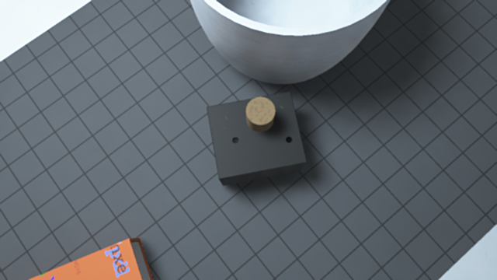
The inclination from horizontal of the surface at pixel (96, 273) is 0°.
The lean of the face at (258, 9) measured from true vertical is 90°.
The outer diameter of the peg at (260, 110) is 21 mm.
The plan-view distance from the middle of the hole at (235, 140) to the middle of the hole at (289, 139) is 40 mm.
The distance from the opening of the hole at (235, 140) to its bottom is 4 mm.
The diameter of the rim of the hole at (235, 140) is 5 mm.
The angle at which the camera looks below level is 76°.
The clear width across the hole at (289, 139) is 5 mm.
